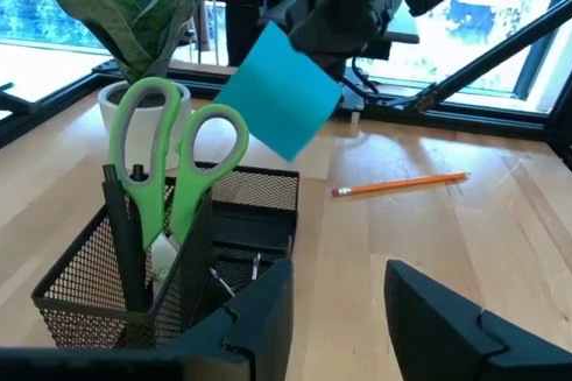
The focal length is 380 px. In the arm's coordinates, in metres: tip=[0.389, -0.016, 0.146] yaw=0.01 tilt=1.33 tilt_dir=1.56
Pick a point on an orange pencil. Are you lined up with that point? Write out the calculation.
Orange pencil: at (439, 178)
Where the gripper would land if it went straight down: below the image
Error right in the image: about 0.174 m
Error up in the image: about 0.329 m
Image right, in the arm's axes = (cos(yaw), sin(yaw)) = (cos(0.01), sin(0.01)) = (1.000, 0.010)
Image up, in the arm's axes = (-sin(yaw), cos(yaw)) = (-0.010, 1.000)
Move = error right * image right + error up * image up = 0.174 * (1.000, 0.010) + 0.329 * (-0.010, 1.000) = (0.171, 0.331) m
New position = tip + move = (0.389, -0.016) + (0.171, 0.331) = (0.560, 0.315) m
Length of the move = sqrt(0.171^2 + 0.331^2) = 0.373 m
Lined up (within 0.02 m)? 0.373 >= 0.02, so no
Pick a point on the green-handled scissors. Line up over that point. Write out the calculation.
Green-handled scissors: at (196, 180)
Where the gripper would land if it went straight down: below the image
Error right in the image: about -0.069 m
Error up in the image: about 0.119 m
Image right, in the arm's axes = (cos(yaw), sin(yaw)) = (cos(0.01), sin(0.01)) = (1.000, 0.010)
Image up, in the arm's axes = (-sin(yaw), cos(yaw)) = (-0.010, 1.000)
Move = error right * image right + error up * image up = -0.069 * (1.000, 0.010) + 0.119 * (-0.010, 1.000) = (-0.070, 0.118) m
New position = tip + move = (0.389, -0.016) + (-0.070, 0.118) = (0.319, 0.102) m
Length of the move = sqrt((-0.070)^2 + 0.118^2) = 0.137 m
Lined up already (within 0.02 m)? 0.137 >= 0.02, so no
